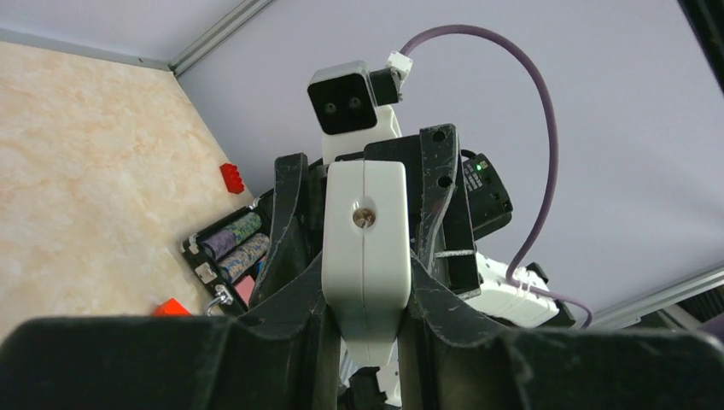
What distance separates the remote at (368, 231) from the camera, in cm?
Around 9.0 cm
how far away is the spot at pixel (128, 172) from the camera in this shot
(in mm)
Around 565 mm
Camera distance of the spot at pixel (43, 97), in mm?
Around 499 mm
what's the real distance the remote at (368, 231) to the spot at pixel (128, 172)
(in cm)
Around 60.5 cm
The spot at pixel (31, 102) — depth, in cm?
Around 48.1 cm
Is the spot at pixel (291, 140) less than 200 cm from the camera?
Yes
